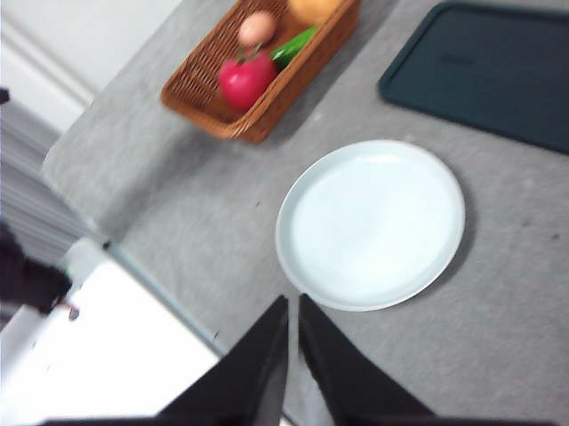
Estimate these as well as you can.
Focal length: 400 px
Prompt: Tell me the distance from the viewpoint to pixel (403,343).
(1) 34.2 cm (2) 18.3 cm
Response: (1)

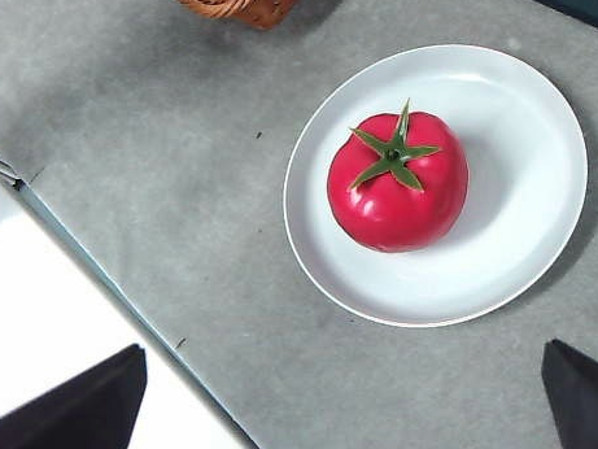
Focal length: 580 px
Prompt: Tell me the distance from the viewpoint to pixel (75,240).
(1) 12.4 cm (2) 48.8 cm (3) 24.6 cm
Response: (2)

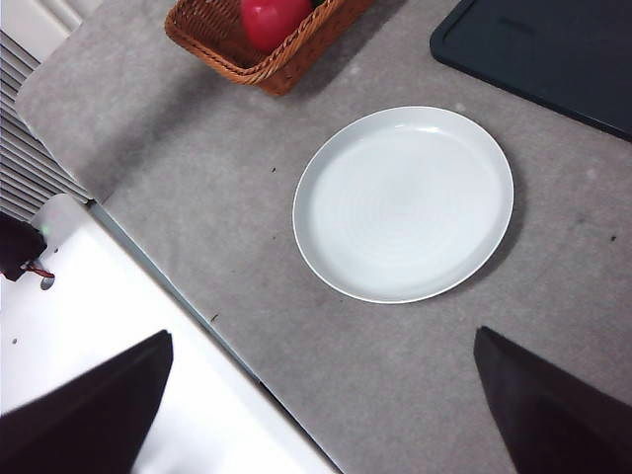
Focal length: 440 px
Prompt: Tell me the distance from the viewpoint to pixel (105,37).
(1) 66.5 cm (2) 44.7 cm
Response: (1)

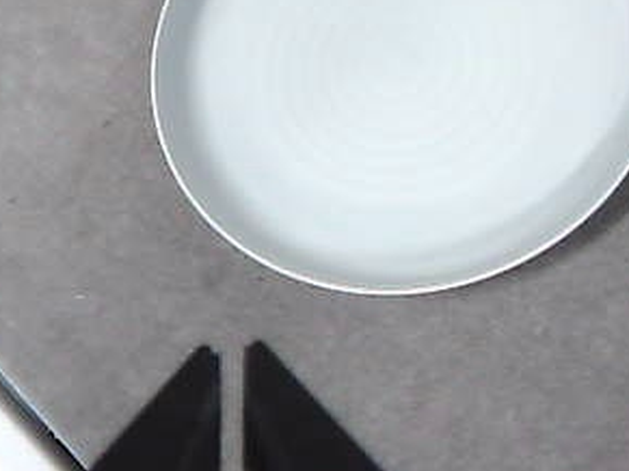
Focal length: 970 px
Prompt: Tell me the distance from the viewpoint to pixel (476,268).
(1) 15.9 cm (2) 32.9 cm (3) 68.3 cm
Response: (2)

